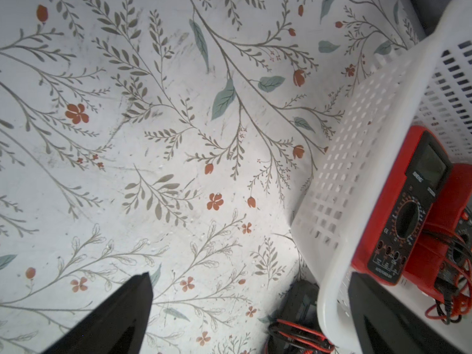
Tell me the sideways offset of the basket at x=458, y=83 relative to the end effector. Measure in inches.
Looks like 8.4 in to the right.
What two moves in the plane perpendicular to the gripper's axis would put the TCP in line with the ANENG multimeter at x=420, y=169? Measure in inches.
It's 8.5 in to the right and 1.4 in down.
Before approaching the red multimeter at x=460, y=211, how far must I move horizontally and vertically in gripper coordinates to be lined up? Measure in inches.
Aligning the claw with the red multimeter at x=460, y=211 in the gripper's own frame takes 10.9 in to the right and 3.4 in down.
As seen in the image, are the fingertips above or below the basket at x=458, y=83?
In the image, the fingertips are below the basket at x=458, y=83.
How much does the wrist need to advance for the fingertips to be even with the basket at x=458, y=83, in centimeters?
The basket at x=458, y=83 is 16.4 cm ahead.
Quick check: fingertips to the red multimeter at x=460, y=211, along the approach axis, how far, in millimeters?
About 158 mm, forward only.
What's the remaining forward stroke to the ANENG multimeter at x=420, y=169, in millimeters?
About 170 mm.
